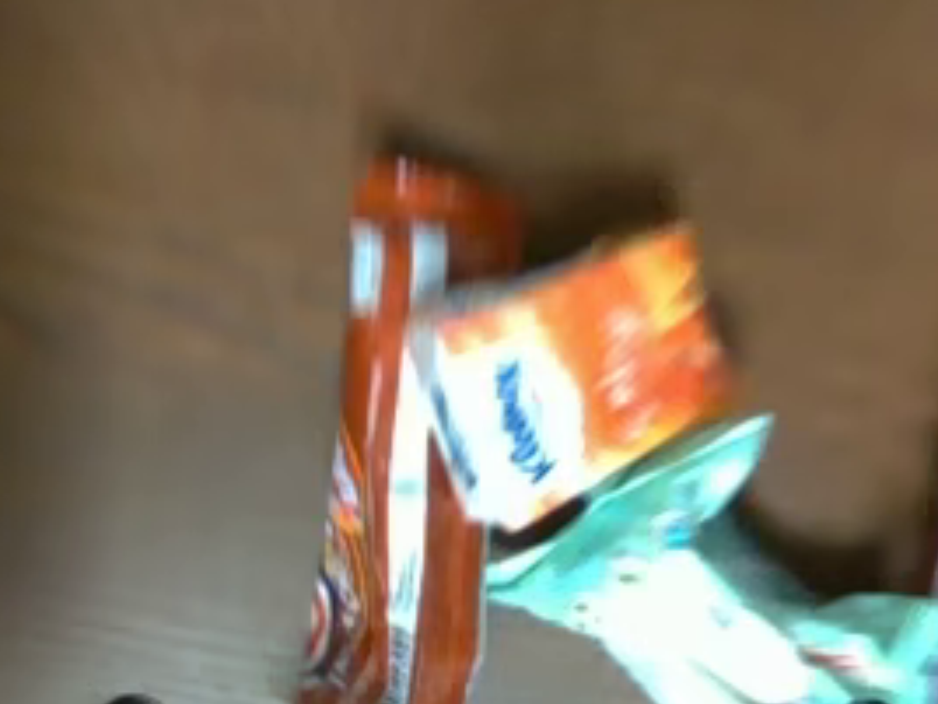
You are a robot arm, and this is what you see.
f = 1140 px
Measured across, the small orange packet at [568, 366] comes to 5.0 cm.
